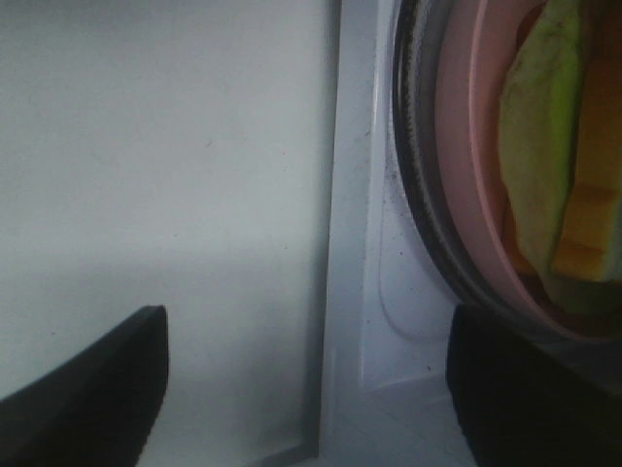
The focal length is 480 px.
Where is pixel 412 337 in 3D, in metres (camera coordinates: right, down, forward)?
(0.047, 0.056, 0.225)

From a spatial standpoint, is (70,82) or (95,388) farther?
(70,82)

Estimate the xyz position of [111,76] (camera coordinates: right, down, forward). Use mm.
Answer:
(-79, -55, 194)

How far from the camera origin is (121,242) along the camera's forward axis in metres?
0.200

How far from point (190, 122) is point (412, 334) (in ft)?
0.455

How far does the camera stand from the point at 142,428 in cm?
10.2

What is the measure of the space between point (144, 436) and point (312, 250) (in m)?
0.152

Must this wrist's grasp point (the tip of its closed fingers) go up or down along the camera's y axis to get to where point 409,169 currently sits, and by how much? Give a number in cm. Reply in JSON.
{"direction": "up", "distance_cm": 5.0}

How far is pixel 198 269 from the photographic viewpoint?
8.57 inches

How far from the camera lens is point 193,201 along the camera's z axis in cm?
21.4

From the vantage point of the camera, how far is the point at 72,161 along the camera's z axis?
0.619 ft

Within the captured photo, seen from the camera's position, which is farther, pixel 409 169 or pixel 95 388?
pixel 409 169

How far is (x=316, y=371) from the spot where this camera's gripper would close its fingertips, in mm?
143

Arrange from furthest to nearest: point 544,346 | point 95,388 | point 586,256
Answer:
point 544,346 → point 586,256 → point 95,388

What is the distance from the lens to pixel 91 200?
0.193 m

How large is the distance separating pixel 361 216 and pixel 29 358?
0.458 ft

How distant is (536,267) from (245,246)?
131 millimetres

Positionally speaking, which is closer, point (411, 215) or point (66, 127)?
point (66, 127)

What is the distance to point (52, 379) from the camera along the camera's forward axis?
8.2 cm

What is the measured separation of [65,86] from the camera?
0.609 feet

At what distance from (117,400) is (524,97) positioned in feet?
0.640

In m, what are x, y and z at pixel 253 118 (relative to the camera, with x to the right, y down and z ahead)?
(-0.027, -0.045, 0.226)

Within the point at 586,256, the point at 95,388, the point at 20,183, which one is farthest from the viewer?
the point at 586,256

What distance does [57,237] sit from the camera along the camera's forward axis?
0.188 meters

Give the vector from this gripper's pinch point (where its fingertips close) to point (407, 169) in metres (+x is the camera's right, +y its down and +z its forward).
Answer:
(0.040, -0.050, 0.082)

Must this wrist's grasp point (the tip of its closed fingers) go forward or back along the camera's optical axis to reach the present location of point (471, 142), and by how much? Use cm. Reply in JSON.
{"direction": "forward", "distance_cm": 5.5}
